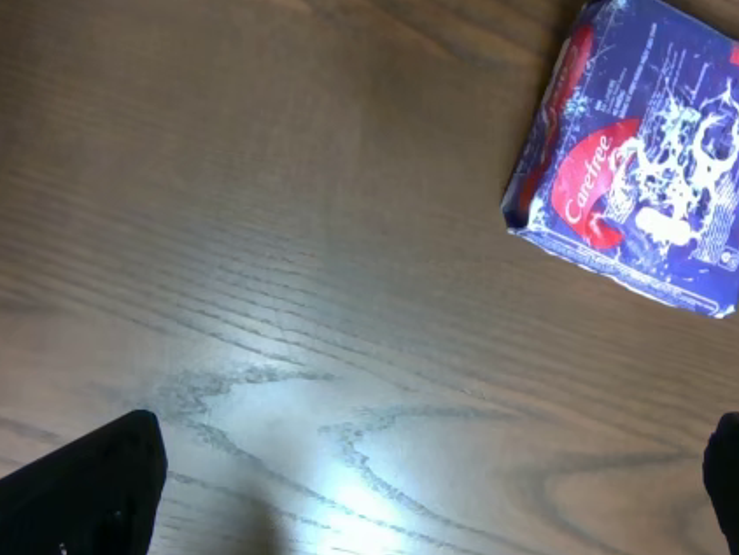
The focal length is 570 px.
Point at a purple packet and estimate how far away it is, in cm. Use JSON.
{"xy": [645, 188], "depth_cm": 26.1}
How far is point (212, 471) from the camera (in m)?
0.31
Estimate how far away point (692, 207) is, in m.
0.27
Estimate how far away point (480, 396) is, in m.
0.33
